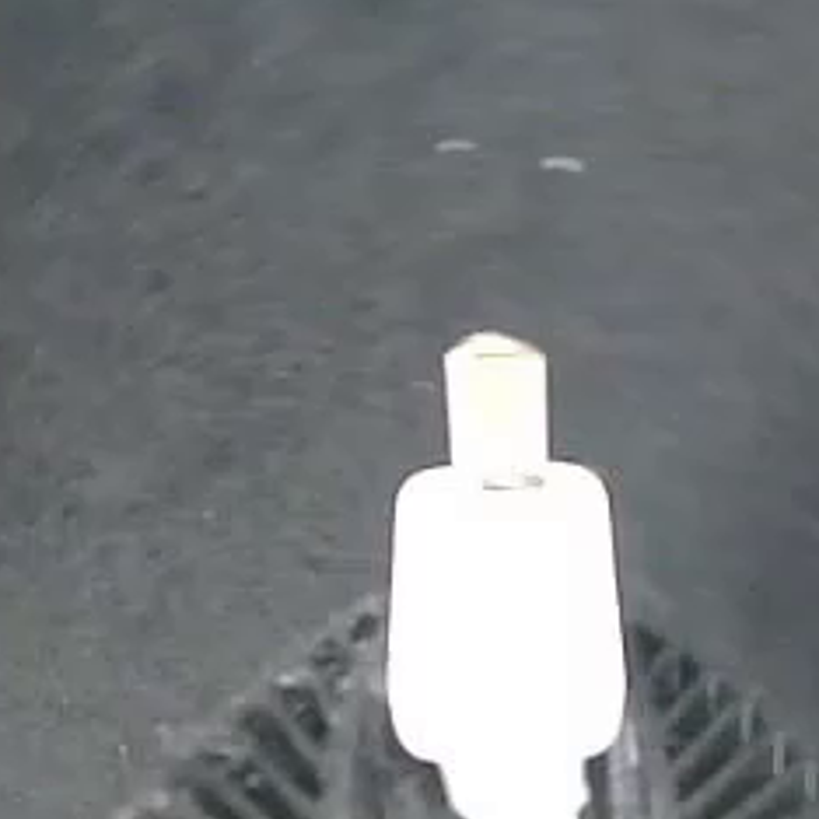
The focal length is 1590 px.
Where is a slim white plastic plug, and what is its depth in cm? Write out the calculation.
Location: (509, 677)
Opposite edges: (390, 637), (621, 637)
Apparent size = 621 - 390 = 231 px
Actual size ~ 1.7 cm
Distance from the camera = focal length * actual size / apparent size = 1590 * 1.7 / 231 = 11.7 cm
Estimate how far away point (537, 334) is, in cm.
16.5
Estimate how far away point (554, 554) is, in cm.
11.8
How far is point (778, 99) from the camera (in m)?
0.159
